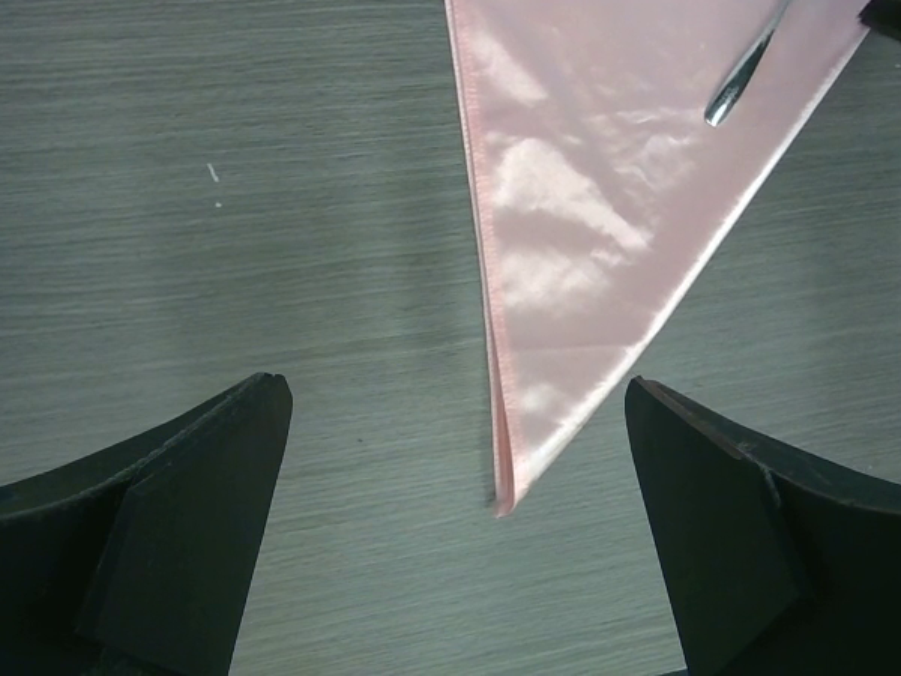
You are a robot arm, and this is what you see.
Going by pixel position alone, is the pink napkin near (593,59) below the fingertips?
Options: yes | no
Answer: no
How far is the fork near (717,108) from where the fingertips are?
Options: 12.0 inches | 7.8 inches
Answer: 12.0 inches
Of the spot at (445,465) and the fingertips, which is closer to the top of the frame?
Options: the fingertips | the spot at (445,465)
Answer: the fingertips
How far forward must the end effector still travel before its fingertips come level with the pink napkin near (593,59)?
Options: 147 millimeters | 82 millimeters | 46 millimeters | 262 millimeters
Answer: 262 millimeters
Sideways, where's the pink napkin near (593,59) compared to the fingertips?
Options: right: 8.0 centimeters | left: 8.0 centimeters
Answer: right: 8.0 centimeters
